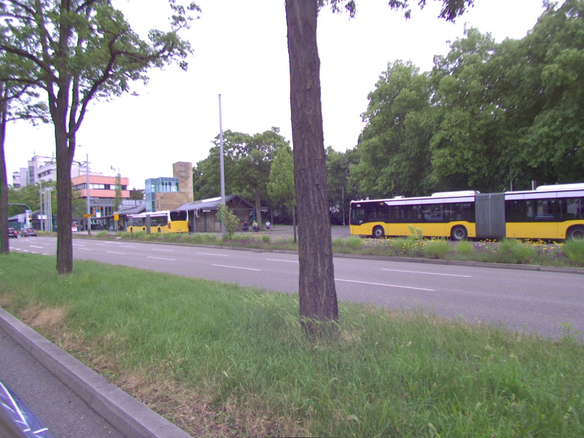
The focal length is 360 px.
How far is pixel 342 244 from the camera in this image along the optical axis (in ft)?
63.2

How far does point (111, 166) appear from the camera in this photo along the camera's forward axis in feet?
140

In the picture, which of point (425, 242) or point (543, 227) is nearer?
point (425, 242)

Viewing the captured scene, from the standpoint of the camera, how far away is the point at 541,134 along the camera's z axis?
20.5 m

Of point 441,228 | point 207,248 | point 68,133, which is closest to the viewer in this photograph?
point 68,133

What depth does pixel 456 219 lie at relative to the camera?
73.8 ft

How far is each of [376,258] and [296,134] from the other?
12.7 meters

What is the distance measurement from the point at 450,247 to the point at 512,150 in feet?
57.4

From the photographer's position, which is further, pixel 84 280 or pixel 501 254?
pixel 501 254

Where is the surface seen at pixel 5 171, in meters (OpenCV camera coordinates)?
(-12.63, -2.04, 16.36)

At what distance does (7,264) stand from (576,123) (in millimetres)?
28116

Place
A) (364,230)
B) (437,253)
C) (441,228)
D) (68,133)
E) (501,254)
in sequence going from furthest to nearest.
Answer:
(364,230) > (441,228) > (437,253) > (501,254) > (68,133)

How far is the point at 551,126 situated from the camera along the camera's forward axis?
20.5m

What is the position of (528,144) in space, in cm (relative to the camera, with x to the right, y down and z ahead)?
(1609, -490, 2437)

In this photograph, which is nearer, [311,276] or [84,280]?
[84,280]

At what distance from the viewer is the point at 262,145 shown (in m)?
42.3

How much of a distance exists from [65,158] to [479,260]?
45.8 feet

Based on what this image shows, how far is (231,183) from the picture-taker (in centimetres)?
4356

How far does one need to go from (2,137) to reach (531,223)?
26316 millimetres

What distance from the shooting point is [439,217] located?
77.0 feet

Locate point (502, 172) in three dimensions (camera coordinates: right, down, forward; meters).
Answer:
(14.43, -3.14, 24.71)

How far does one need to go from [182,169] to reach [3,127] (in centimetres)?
4745

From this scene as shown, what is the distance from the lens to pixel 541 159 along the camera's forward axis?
69.0 ft
